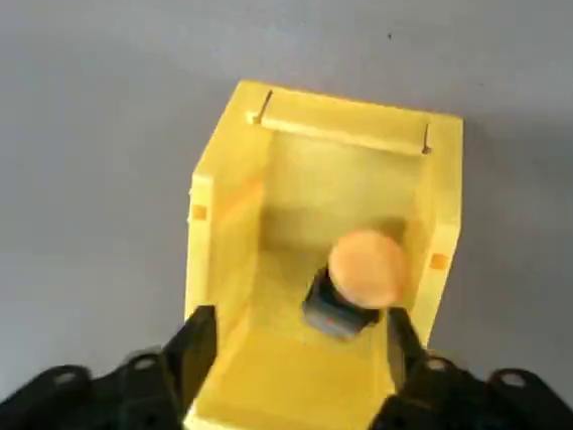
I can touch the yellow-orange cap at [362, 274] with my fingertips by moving 2.7 centimeters right, 0.4 centimeters up and 4.4 centimeters forward.
